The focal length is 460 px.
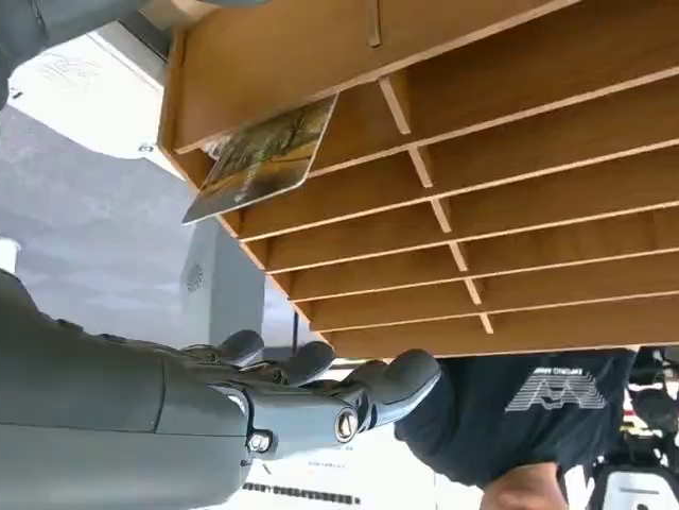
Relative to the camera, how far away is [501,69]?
0.156 m

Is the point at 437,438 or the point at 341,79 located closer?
the point at 341,79

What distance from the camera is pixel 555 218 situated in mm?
179

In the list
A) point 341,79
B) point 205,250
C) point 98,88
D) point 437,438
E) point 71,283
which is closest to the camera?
point 341,79

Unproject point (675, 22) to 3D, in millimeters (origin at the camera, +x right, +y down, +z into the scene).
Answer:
(93, -64, 136)

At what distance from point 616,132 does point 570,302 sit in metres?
0.083

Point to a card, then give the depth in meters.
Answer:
[262,159], 0.161 meters

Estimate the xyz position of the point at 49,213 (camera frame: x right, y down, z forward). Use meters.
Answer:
(-1.464, -0.212, 2.186)

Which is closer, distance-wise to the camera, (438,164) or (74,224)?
(438,164)

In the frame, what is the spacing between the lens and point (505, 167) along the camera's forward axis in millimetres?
169

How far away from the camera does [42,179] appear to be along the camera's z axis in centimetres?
186.9

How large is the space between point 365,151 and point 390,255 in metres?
0.076

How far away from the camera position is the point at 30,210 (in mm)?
2168

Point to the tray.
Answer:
(527,203)

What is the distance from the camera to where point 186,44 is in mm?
212

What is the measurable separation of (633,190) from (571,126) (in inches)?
1.29

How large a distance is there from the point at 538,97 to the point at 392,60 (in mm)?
47

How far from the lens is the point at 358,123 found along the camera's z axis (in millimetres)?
179

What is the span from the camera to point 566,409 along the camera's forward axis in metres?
0.823
